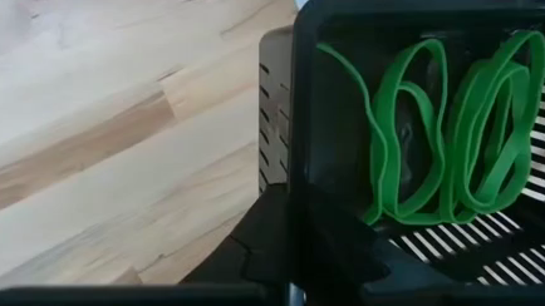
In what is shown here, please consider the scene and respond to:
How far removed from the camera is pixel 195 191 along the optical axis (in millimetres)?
349

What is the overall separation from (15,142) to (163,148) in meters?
0.107

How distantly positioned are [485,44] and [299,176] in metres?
0.114

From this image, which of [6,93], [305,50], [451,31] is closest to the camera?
[305,50]

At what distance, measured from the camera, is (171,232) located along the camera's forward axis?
34.6cm

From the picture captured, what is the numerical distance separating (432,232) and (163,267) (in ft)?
0.802

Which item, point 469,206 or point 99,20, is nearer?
point 469,206

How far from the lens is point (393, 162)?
152mm

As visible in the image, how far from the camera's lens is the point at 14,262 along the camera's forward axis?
0.298m

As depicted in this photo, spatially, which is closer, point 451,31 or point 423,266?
point 423,266

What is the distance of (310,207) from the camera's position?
0.297 feet

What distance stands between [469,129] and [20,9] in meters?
0.289

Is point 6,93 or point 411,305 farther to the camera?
point 6,93

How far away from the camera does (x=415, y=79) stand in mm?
154

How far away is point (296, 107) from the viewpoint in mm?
89

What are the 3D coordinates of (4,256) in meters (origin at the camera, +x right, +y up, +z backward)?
(-0.198, -0.077, -0.294)

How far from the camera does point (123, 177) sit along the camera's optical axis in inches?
12.63

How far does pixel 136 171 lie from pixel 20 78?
10.7 centimetres

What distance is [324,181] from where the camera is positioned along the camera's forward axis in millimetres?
153

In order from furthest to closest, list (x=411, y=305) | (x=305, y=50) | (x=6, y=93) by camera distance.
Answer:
1. (x=6, y=93)
2. (x=305, y=50)
3. (x=411, y=305)

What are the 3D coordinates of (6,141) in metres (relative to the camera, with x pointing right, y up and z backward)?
(-0.190, 0.008, -0.281)

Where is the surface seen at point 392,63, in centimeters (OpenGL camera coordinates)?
(4.3, 3.3, -14.7)

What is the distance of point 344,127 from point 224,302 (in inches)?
4.77
